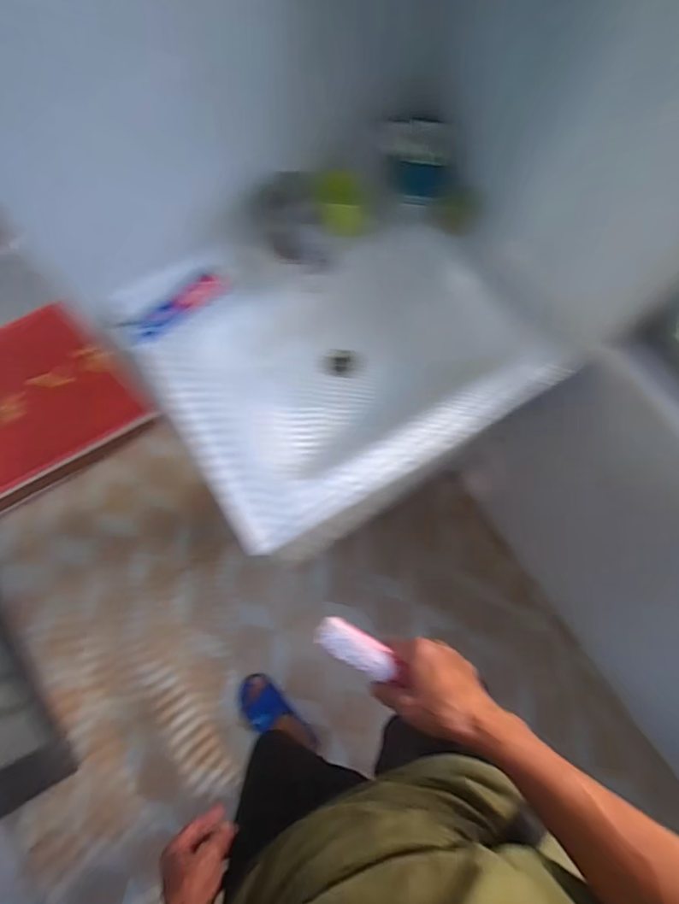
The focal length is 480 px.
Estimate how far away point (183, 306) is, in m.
0.731
